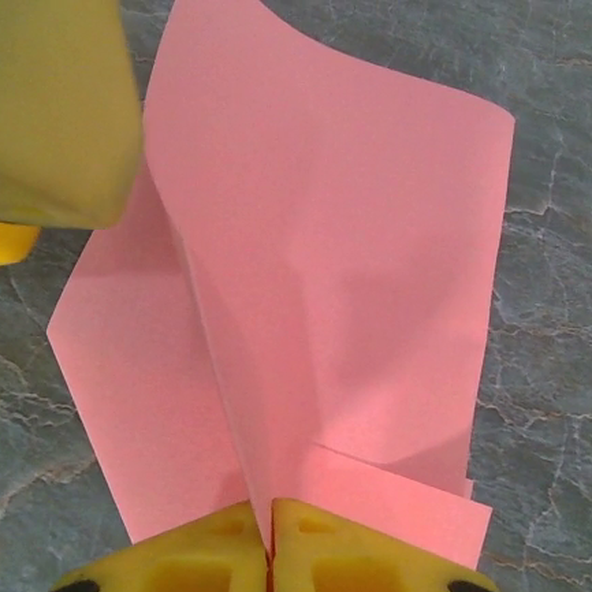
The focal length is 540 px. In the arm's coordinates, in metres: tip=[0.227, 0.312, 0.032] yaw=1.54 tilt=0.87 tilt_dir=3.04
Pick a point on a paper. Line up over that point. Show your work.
Paper: at (268, 338)
Where the gripper would land: (267, 529)
Gap right in the image: about 0.000 m
Gap up in the image: about 0.041 m
Image right, in the arm's axes = (cos(yaw), sin(yaw)) = (cos(1.54), sin(1.54)) = (0.031, 1.000)
Image up, in the arm's axes = (-sin(yaw), cos(yaw)) = (-1.000, 0.031)
Move = gap right * image right + gap up * image up = 0.000 * (0.031, 1.000) + 0.041 * (-1.000, 0.031) = (-0.041, 0.001) m
Target = tip + move = (0.227, 0.312) + (-0.041, 0.001) = (0.186, 0.313) m
Distance to move = sqrt((-0.041)^2 + 0.001^2) = 0.041 m
Lined up to begin with (within 0.02 m)? 0.041 >= 0.02, so no
